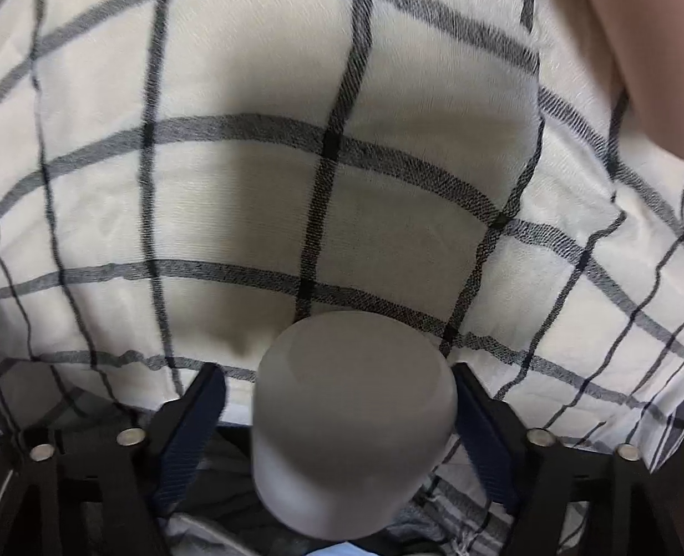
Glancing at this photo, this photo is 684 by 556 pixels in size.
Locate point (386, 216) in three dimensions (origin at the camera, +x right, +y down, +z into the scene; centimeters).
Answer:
(1.0, -1.4, 7.5)

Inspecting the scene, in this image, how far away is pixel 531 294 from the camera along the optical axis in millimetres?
82

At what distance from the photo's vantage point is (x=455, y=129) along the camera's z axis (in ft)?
0.206

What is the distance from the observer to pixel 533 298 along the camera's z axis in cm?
8.3

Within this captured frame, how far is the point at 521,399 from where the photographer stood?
10.5 centimetres

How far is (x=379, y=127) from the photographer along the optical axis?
0.210 feet

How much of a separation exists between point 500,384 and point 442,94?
0.294 ft

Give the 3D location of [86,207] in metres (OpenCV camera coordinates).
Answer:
(-0.073, -0.020, 0.076)

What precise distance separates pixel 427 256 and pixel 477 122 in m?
0.033

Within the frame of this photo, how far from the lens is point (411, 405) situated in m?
0.070

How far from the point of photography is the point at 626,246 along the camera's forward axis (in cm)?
7.1

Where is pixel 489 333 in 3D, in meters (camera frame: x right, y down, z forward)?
(0.042, 0.016, 0.090)

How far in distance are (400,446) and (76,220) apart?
10.7 centimetres

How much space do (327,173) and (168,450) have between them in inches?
2.75

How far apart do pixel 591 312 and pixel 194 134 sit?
11.8 cm

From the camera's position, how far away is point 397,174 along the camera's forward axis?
0.227 feet

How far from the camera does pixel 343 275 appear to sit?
83 millimetres

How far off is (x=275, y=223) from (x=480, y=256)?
49 millimetres
